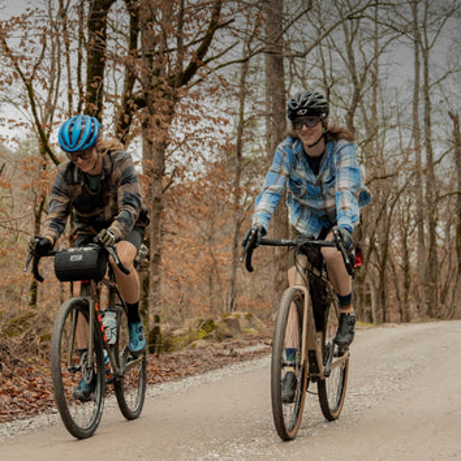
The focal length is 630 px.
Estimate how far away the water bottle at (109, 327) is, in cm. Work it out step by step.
Edges: (108, 309), (110, 344)
Physical size ≈ 26.2 cm
Size in pixels = √((110 - 108)² + (344 - 309)²) = 35 px
Depth = focal length × physical size / size in pixels = 630 × 26.2 / 35 = 471.6 cm
